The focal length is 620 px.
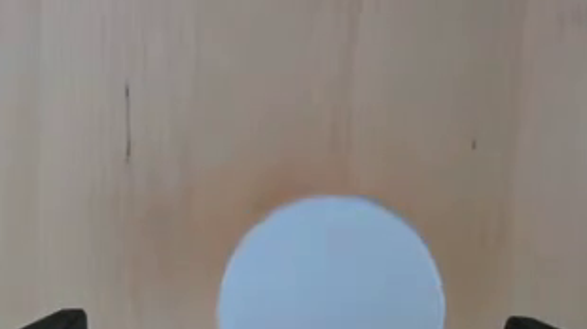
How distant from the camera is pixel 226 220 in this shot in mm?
185

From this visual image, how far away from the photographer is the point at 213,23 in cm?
18.4

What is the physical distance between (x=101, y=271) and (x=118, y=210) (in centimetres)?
2.0

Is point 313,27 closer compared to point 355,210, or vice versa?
point 355,210

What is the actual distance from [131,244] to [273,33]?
0.08 metres

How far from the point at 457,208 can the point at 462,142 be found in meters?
0.02

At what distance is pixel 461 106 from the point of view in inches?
7.37

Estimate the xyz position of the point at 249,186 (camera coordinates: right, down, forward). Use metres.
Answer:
(-0.014, 0.007, 0.185)

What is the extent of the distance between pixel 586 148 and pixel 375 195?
6.3cm

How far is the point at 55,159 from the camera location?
0.599 ft

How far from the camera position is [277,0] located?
184 millimetres

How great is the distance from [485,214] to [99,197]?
11.7 centimetres

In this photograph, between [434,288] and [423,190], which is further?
[423,190]

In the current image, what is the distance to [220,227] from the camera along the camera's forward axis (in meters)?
0.18

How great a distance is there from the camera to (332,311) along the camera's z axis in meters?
0.12

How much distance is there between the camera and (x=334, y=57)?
185mm

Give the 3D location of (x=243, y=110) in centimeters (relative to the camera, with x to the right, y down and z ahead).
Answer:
(-1.5, -1.6, 18.5)

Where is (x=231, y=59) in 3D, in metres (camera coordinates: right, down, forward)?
(-0.019, -0.030, 0.184)

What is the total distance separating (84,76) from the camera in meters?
0.18

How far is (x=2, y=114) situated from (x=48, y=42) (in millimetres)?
26

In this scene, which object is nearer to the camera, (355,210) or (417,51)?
(355,210)
